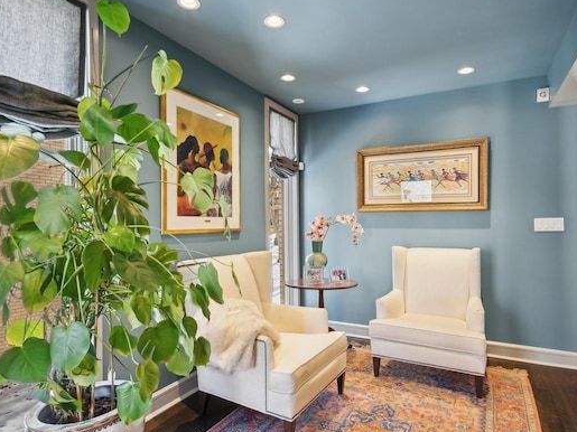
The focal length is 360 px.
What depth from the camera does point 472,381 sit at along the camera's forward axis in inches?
109

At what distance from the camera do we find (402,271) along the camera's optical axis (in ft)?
11.1

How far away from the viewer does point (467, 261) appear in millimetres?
3166

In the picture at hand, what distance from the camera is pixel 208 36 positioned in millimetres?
2465

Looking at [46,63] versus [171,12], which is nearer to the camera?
[46,63]

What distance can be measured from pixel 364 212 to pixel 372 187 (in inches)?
10.9

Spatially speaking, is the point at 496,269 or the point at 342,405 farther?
the point at 496,269

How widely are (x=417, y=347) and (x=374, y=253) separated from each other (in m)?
1.31

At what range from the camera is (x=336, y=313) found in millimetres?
4057

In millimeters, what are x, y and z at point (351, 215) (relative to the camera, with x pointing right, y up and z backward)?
(647, 8, -3712)

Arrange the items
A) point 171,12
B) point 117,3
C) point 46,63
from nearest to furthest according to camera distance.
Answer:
1. point 117,3
2. point 46,63
3. point 171,12

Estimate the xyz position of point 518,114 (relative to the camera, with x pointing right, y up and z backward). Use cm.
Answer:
(208, 92, -323)

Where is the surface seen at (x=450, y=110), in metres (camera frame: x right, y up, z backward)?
(1.59, 1.04, -3.50)

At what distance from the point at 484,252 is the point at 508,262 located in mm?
206

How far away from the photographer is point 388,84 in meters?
3.34

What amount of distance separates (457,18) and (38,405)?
2.86m

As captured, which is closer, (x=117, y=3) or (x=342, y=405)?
(x=117, y=3)

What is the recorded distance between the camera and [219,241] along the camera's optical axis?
9.82ft

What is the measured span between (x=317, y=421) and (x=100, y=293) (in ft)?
5.53

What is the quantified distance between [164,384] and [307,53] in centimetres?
258

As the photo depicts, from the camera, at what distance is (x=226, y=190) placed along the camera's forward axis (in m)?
3.05

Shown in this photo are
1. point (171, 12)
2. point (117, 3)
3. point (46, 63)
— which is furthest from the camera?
point (171, 12)

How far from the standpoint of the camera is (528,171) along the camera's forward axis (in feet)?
10.5
